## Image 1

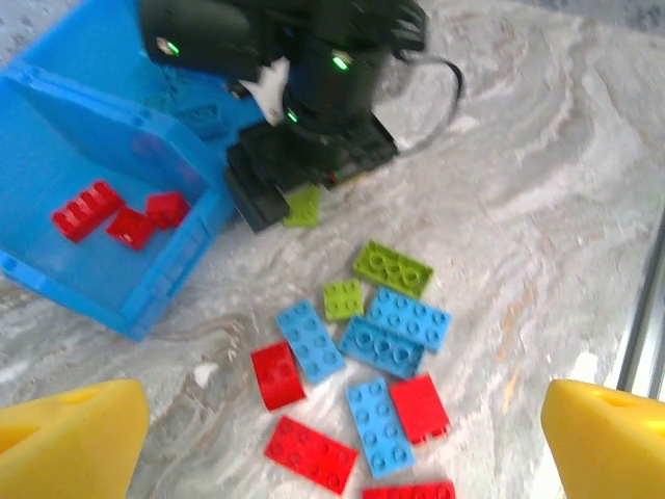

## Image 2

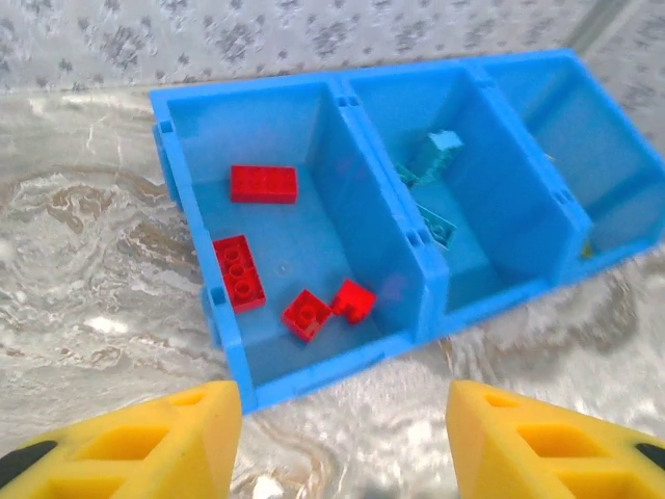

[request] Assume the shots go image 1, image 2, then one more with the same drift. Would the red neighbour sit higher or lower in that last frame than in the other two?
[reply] Higher.
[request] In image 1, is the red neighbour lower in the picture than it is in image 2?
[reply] Yes.
